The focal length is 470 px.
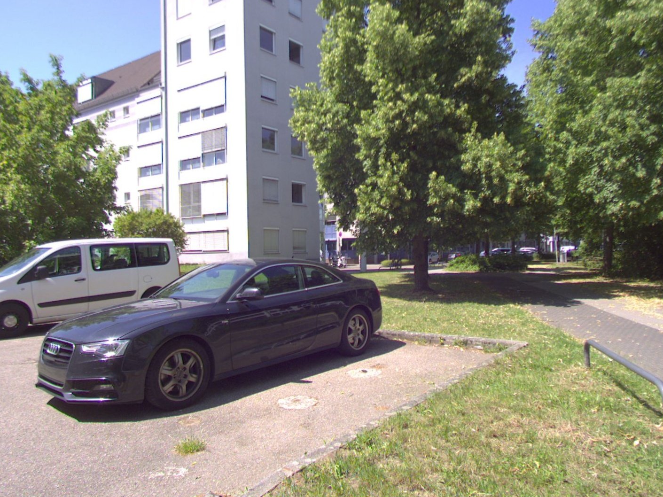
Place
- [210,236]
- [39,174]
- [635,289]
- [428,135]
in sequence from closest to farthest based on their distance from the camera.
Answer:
[428,135]
[635,289]
[39,174]
[210,236]

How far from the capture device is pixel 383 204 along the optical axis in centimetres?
1221

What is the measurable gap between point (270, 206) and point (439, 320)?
2094 centimetres

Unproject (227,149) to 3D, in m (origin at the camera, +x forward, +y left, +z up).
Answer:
(28.09, 6.36, 5.85)

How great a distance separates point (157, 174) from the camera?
31.8 m

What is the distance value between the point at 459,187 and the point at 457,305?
297cm

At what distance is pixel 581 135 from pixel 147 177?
2759 cm

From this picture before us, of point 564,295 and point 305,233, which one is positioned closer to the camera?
point 564,295

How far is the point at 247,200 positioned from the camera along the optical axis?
89.7 feet

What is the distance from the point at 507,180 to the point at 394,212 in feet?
9.64

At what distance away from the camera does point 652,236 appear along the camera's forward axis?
1942cm

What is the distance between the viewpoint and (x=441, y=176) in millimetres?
11585

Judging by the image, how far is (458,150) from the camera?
41.9 feet

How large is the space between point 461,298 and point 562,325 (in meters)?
5.17

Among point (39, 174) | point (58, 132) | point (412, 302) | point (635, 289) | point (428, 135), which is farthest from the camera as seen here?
point (58, 132)

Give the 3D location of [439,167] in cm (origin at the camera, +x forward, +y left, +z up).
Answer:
(1295, -295, 215)

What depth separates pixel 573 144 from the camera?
541 inches

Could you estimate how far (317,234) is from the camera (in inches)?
1273

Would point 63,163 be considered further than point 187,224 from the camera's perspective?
No

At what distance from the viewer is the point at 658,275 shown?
2025cm

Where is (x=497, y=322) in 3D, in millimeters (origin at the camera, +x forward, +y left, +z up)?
(9078, -3135, -1348)

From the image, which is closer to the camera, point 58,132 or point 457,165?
point 457,165

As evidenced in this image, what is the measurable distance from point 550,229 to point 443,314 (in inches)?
208
